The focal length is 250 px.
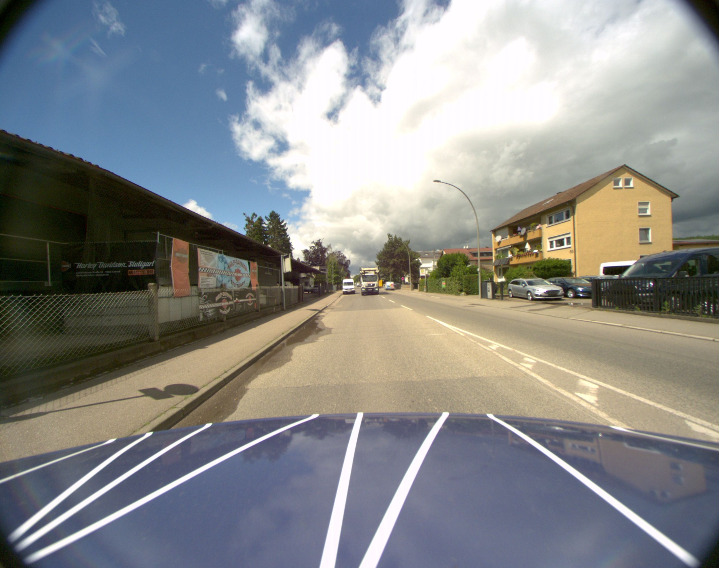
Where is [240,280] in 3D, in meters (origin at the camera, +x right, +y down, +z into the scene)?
(-5.63, -0.28, 11.82)

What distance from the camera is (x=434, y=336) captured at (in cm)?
763

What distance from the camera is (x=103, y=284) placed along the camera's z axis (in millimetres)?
6782

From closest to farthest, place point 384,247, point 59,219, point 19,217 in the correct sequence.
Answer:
point 19,217
point 59,219
point 384,247

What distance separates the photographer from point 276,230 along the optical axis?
68008 millimetres

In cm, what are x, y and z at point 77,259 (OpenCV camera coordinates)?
(-760, -74, 678)

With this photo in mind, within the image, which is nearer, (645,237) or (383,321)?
(383,321)

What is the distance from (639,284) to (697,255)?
2.79 m

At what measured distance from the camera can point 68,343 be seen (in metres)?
6.53

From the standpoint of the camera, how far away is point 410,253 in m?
54.3

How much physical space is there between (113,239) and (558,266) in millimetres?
32919

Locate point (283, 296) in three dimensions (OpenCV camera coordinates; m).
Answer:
(-4.65, 0.57, 15.10)

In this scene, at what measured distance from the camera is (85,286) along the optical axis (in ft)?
21.0

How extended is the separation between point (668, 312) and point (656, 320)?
44 centimetres

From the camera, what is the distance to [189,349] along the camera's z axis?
21.3 ft

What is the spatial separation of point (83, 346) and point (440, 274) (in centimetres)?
3026

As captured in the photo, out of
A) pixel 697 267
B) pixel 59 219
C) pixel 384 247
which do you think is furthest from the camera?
pixel 384 247

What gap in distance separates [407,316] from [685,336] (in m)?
8.40

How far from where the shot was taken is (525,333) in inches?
309

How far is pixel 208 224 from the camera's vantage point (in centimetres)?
1011

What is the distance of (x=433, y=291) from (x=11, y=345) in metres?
33.1

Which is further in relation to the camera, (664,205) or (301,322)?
(664,205)

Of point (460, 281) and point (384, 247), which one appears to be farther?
point (384, 247)
